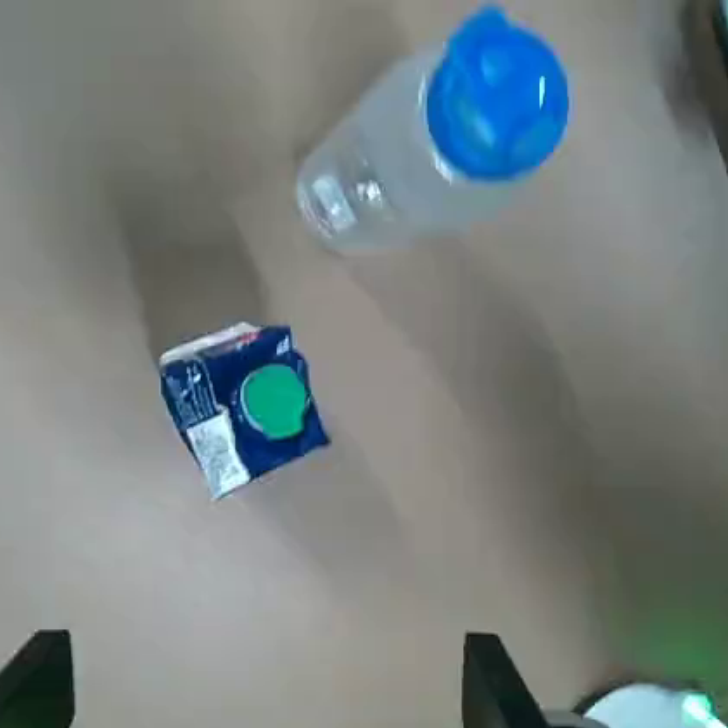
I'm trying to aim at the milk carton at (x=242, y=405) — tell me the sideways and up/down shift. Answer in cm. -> Left by 2.7 centimeters, then up by 3.7 centimeters.
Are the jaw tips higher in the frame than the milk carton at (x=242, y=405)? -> No.
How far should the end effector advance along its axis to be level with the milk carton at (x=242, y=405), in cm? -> About 18.5 centimeters.
